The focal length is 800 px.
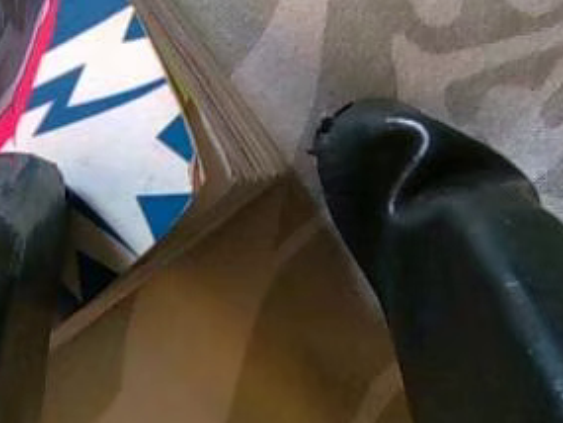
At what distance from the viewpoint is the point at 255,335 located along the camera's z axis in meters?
0.111

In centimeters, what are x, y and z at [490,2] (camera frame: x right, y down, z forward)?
(2.4, -2.4, 9.3)

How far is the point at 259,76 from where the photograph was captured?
103 mm

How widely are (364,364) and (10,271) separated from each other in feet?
0.175

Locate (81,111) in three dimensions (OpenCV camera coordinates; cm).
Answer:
(-2.7, -1.4, 10.5)

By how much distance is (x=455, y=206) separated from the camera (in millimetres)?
90

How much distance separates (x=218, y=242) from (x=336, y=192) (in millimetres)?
18

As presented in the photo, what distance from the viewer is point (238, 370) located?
114 mm

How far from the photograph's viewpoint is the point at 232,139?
10.2 centimetres

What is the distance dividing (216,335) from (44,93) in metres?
0.042

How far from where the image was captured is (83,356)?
0.121m

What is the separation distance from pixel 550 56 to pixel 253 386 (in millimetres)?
59

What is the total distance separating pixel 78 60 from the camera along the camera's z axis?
0.345ft

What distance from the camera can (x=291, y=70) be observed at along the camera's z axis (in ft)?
0.334

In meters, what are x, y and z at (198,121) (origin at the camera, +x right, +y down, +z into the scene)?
(-0.011, -0.011, 0.099)

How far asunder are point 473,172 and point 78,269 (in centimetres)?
5.2

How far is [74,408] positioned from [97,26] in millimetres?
60

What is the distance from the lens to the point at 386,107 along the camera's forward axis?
9.7cm
